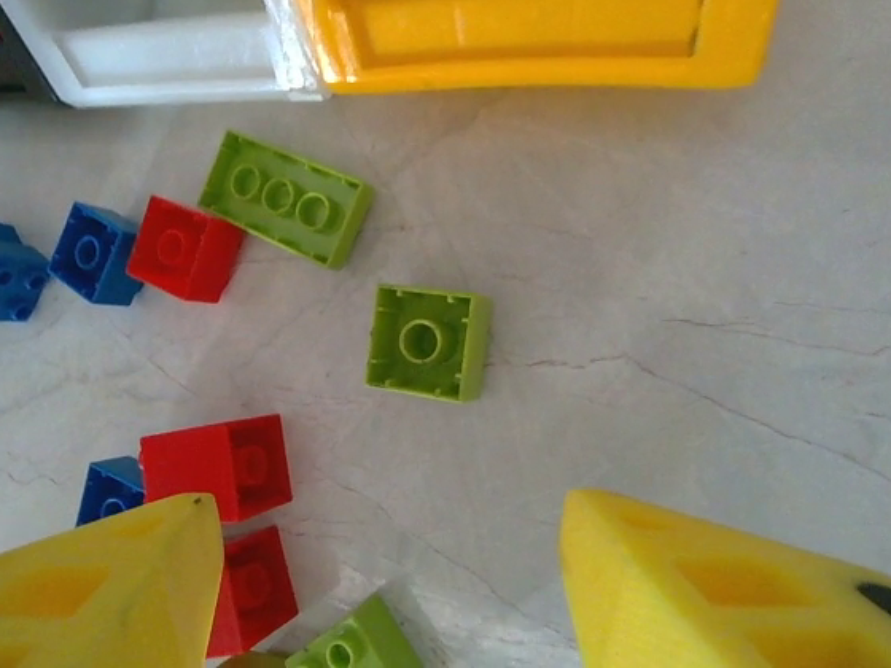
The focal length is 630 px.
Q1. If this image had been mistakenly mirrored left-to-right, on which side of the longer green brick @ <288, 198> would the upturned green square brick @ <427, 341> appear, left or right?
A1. Left.

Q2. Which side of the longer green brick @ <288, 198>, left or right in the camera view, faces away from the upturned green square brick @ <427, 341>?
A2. Left.

